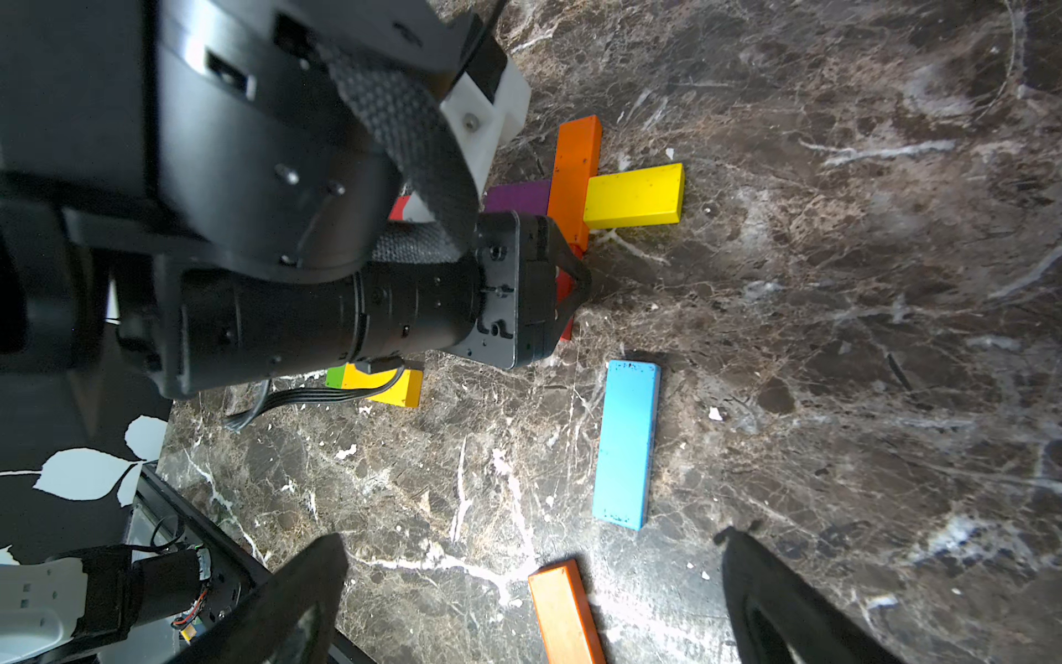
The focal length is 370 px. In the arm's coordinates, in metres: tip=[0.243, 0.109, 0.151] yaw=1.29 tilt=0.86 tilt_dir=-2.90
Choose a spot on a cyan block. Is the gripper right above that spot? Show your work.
Cyan block: pixel (632, 383)
Spot straight below the gripper: (647, 496)
Offset right in the picture: about -0.004 m
Offset up in the picture: about 0.057 m
Picture right, in the arm's axes = (cos(yaw), sin(yaw)) = (cos(1.29), sin(1.29)) = (0.277, 0.961)
Picture up, in the arm's axes = (-sin(yaw), cos(yaw)) = (-0.961, 0.277)
Move = offset right * picture right + offset up * picture up = -0.004 * (0.277, 0.961) + 0.057 * (-0.961, 0.277) = (-0.056, 0.012) m
Target = tip + move = (0.243, 0.109) + (-0.056, 0.012) = (0.187, 0.121) m
Distance to move = sqrt((-0.056)^2 + 0.012^2) = 0.057 m
Lined up (within 0.02 m)? 0.057 >= 0.02, so no
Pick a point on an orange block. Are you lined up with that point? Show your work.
Orange block: pixel (562, 607)
Spot straight below the gripper: (647, 496)
Offset right in the picture: about -0.053 m
Offset up in the picture: about -0.060 m
Picture right, in the arm's axes = (cos(yaw), sin(yaw)) = (cos(1.29), sin(1.29)) = (0.277, 0.961)
Picture up, in the arm's axes = (-sin(yaw), cos(yaw)) = (-0.961, 0.277)
Move = offset right * picture right + offset up * picture up = -0.053 * (0.277, 0.961) + (-0.060) * (-0.961, 0.277) = (0.043, -0.068) m
Target = tip + move = (0.243, 0.109) + (0.043, -0.068) = (0.286, 0.041) m
Distance to move = sqrt(0.043^2 + (-0.068)^2) = 0.080 m
Lined up (within 0.02 m)? 0.080 >= 0.02, so no
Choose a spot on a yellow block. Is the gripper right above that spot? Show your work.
Yellow block: pixel (636, 197)
Spot straight below the gripper: (647, 496)
Offset right in the picture: about 0.007 m, ignoring height (the point only appears left of the landing spot because of the viewpoint)
Offset up in the picture: about 0.166 m
Picture right, in the arm's axes = (cos(yaw), sin(yaw)) = (cos(1.29), sin(1.29)) = (0.277, 0.961)
Picture up, in the arm's axes = (-sin(yaw), cos(yaw)) = (-0.961, 0.277)
Move = offset right * picture right + offset up * picture up = 0.007 * (0.277, 0.961) + 0.166 * (-0.961, 0.277) = (-0.158, 0.053) m
Target = tip + move = (0.243, 0.109) + (-0.158, 0.053) = (0.085, 0.162) m
Distance to move = sqrt((-0.158)^2 + 0.053^2) = 0.167 m
Lined up (within 0.02 m)? 0.167 >= 0.02, so no
